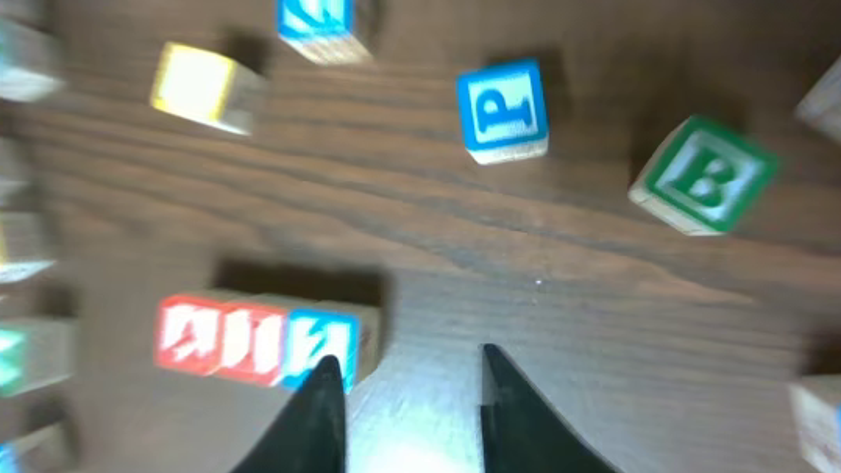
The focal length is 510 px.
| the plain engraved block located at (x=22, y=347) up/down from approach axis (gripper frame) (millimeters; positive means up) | -90 |
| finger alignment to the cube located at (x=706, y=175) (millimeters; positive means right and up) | +99, +14 |
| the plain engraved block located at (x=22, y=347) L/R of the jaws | left |
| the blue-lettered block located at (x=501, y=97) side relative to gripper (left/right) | right |
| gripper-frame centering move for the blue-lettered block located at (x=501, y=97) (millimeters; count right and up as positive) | +37, +32 |
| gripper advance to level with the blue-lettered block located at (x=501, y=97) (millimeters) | 110 |
